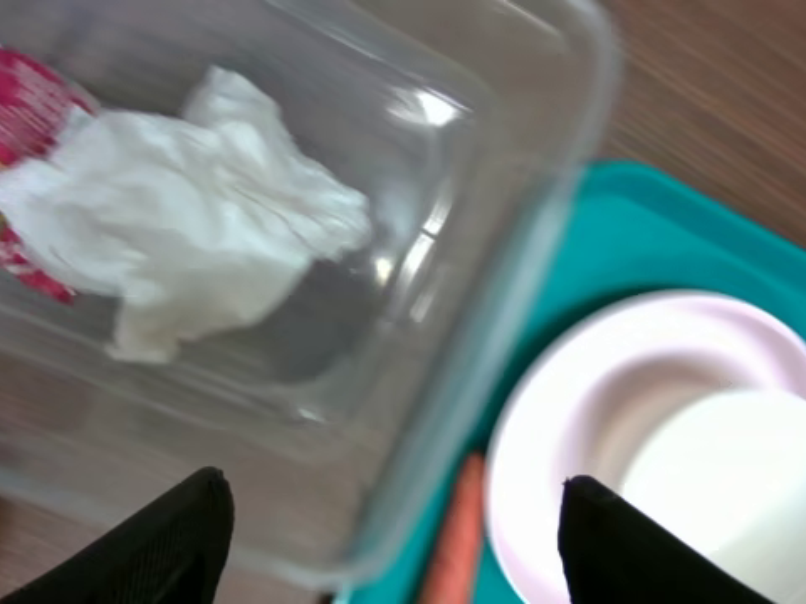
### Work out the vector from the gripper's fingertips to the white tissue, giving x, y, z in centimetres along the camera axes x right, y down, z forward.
(-7.7, -6.5, 9.9)

